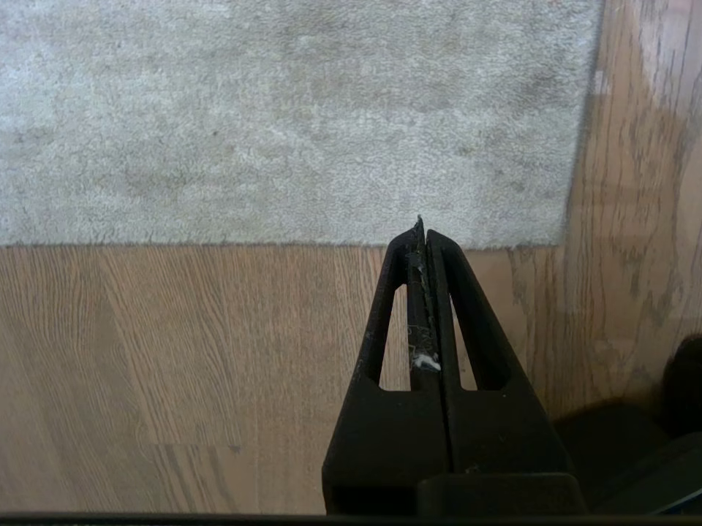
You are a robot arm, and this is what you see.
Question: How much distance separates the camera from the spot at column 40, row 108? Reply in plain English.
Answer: 46.1 cm, roughly.

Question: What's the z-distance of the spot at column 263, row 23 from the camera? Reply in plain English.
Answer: The camera is 41.1 cm from the spot at column 263, row 23.

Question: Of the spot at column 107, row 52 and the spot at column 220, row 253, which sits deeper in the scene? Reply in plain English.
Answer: The spot at column 220, row 253, I'd say.

